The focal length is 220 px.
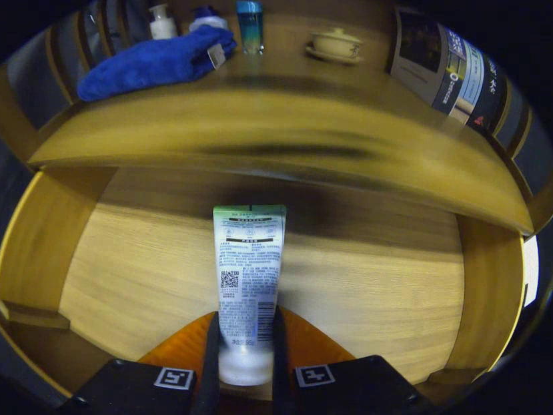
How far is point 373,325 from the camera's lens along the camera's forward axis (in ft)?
0.603

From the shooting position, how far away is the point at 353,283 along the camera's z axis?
20.8 cm

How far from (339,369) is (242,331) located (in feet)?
0.224

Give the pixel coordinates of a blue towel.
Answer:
(154, 63)

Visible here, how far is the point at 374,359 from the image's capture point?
60mm

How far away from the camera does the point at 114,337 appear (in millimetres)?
149

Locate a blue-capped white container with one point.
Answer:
[207,18]

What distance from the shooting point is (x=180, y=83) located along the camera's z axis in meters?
0.193

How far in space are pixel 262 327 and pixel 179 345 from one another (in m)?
0.050

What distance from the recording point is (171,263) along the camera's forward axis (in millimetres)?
209

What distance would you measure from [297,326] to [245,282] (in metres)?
0.042

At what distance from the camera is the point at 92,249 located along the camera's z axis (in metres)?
0.207

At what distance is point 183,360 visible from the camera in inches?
2.55

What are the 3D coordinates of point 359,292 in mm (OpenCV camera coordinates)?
(91, 99, 204)

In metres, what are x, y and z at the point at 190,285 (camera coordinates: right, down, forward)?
(-0.087, 0.092, 0.197)

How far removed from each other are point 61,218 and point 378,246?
39.6cm

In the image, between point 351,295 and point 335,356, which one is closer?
point 335,356

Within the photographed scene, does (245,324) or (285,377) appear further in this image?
(245,324)

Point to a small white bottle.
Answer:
[162,22]

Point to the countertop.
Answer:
(274,119)

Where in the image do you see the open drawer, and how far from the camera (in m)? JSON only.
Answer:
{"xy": [135, 279], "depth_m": 0.194}

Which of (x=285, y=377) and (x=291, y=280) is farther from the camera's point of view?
(x=291, y=280)

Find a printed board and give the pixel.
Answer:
[448,71]
